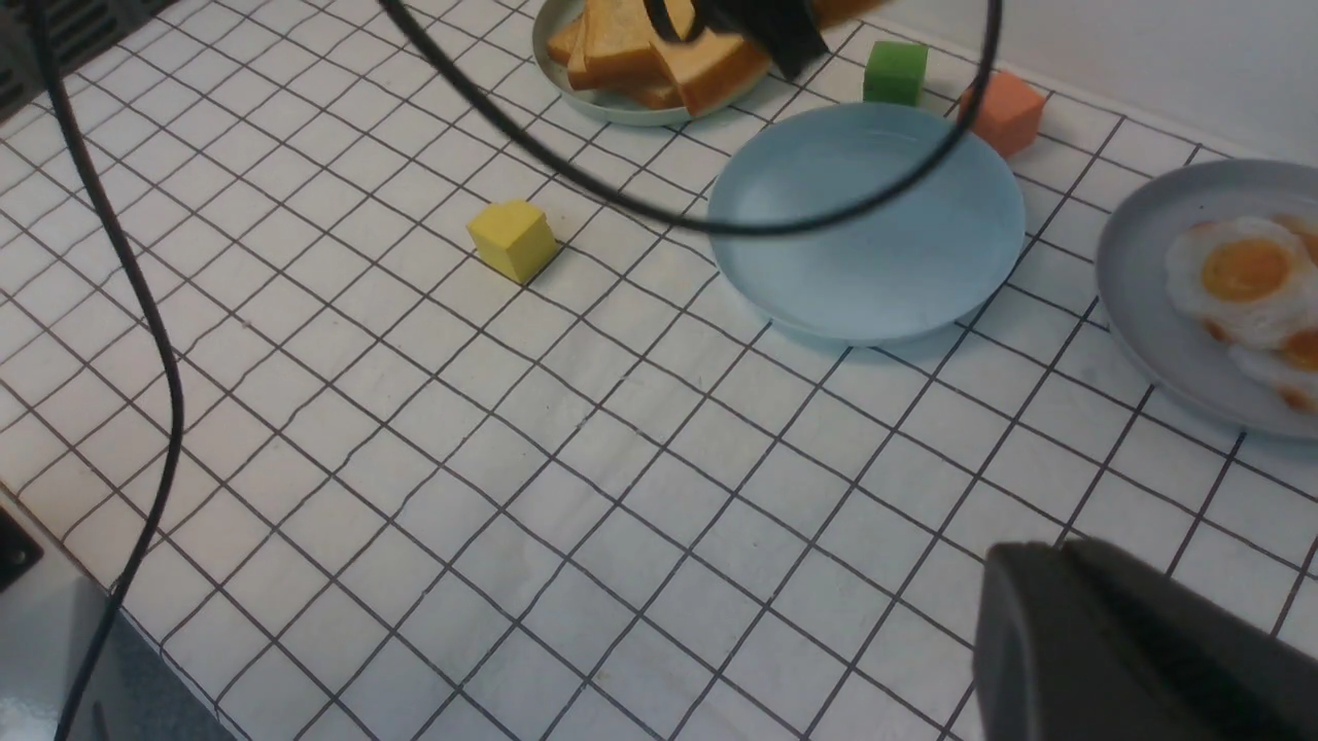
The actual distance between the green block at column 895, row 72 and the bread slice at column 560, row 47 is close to 9.5 inches.
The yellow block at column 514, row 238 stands 1.5 inches high.
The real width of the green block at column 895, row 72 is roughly 1.5 inches.
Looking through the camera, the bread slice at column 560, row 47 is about 26.8 inches away.
